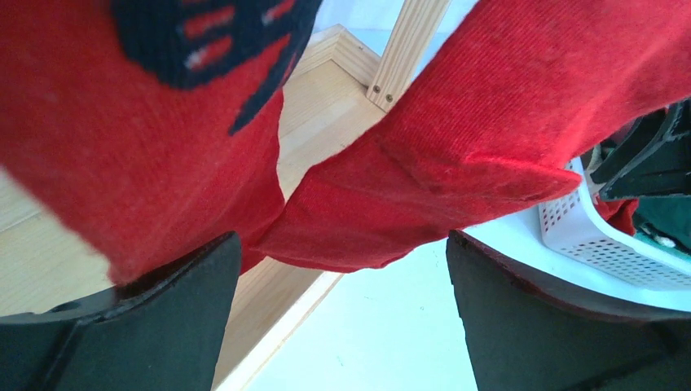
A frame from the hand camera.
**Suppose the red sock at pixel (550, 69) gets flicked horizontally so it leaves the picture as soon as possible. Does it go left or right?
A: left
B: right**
B

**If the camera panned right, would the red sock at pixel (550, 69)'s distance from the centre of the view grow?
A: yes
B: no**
B

